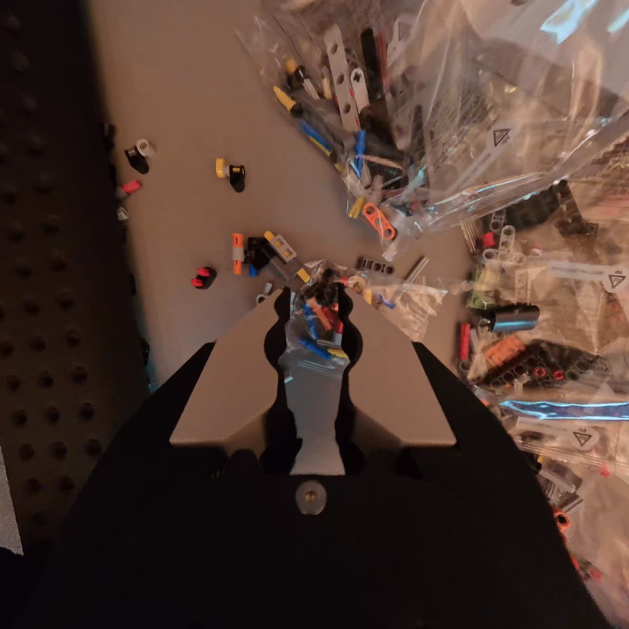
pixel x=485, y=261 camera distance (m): 0.16
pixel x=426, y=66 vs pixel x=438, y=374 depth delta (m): 0.04
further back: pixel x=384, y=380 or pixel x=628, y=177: pixel x=628, y=177
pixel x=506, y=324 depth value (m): 0.16
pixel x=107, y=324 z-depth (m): 0.16
